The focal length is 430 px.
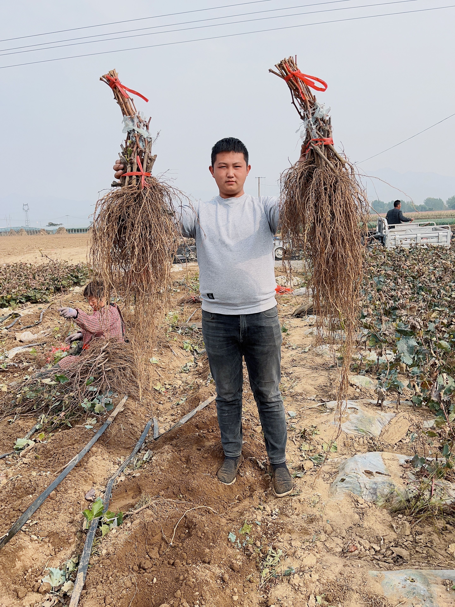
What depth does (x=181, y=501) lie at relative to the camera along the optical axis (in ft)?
7.28

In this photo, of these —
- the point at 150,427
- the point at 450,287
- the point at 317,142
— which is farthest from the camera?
the point at 450,287

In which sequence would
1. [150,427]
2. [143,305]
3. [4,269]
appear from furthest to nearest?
[4,269] > [150,427] > [143,305]

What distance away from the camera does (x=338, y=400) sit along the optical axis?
89.7 inches

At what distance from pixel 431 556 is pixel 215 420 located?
5.19ft

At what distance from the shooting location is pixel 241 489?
2375mm

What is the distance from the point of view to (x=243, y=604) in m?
1.68

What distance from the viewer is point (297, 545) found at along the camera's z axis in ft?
6.31

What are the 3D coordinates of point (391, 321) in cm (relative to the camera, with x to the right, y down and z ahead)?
(134, 15, 354)

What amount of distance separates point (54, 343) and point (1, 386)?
124cm

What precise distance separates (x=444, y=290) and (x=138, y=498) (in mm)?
3323

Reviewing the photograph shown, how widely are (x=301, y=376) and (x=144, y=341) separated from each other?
5.85 feet

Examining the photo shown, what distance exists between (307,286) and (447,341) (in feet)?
4.41

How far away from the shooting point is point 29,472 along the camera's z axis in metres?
2.66

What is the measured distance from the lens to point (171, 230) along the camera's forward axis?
7.25 ft

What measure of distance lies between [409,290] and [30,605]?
11.4 feet

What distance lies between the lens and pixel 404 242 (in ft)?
29.0

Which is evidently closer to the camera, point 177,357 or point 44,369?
point 44,369

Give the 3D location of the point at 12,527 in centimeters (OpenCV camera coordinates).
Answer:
(-103, 107, 208)

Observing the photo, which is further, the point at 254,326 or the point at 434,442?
the point at 434,442

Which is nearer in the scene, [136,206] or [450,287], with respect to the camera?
[136,206]

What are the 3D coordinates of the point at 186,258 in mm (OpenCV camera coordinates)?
(-245, -266, 2566)

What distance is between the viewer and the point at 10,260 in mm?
15008
